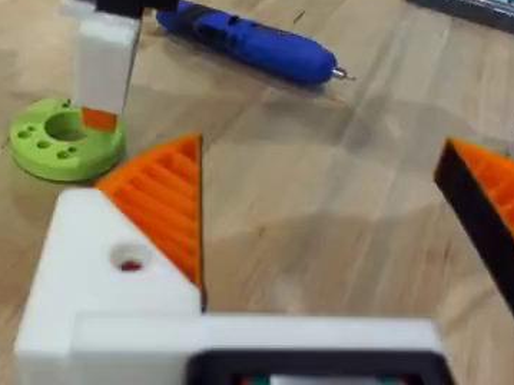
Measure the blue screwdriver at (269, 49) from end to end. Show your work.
Real span ≈ 22.8 cm
Edge pixels: (157, 12), (353, 77)
Span in pixels = √((353 - 157)² + (77 - 12)²) = 206 px
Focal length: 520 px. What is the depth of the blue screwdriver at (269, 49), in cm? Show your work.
Distance from the camera = focal length · real span / span in pixels = 520 · 22.8 / 206 = 57.6 cm
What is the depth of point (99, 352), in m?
0.10
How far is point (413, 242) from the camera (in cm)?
38.8
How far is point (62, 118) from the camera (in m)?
0.42
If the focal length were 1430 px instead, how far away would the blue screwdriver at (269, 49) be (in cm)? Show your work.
Distance from the camera = focal length · real span / span in pixels = 1430 · 22.8 / 206 = 158.3 cm
